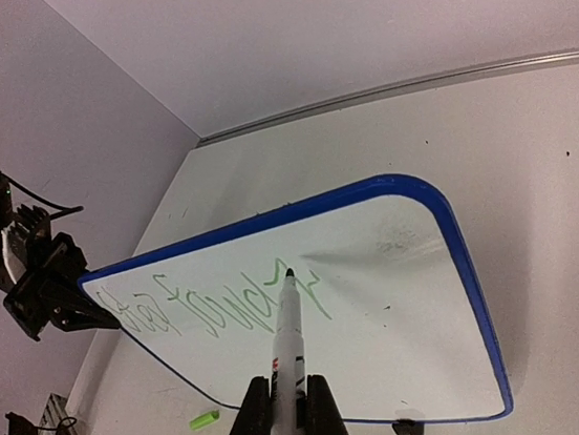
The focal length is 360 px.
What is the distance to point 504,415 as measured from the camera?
19.1 centimetres

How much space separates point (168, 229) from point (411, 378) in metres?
0.64

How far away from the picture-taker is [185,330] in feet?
0.81

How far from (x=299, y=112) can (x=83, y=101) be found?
0.50 meters

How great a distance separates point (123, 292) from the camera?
0.804 feet

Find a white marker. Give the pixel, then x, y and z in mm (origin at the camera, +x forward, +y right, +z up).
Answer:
(288, 343), at (108, 0, -39)

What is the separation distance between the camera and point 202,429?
0.38m

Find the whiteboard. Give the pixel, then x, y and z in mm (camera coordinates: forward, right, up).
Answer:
(413, 322), at (153, 56, -48)

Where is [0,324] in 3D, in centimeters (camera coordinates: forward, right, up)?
(57.0, -60.7, -22.9)

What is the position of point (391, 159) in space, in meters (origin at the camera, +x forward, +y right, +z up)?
(0.435, 0.128, 0.072)

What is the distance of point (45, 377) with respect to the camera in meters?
0.63

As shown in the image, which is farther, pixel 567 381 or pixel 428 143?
pixel 428 143

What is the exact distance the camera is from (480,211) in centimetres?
31.7

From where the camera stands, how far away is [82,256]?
336 millimetres

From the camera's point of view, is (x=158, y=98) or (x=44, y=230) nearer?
(x=44, y=230)

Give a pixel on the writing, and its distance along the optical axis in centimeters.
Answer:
(214, 306), 20.6 centimeters

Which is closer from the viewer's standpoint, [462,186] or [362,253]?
[362,253]

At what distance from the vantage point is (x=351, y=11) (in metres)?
0.46

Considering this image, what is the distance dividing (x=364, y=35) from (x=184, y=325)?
46.9 cm

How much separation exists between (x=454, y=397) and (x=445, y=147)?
0.938ft
